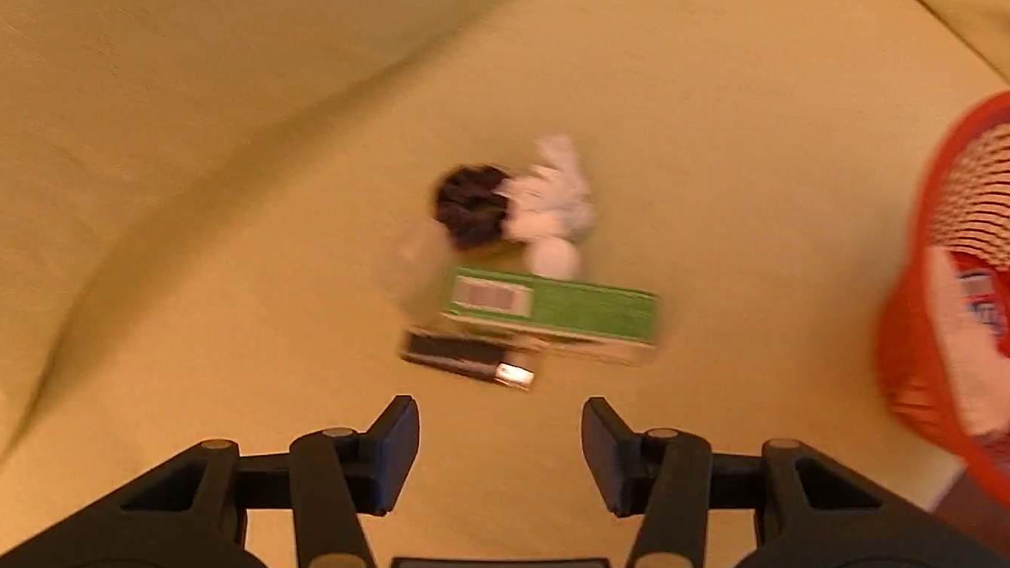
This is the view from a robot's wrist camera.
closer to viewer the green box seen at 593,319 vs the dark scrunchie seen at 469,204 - the green box
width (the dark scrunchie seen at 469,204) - 4.4 centimetres
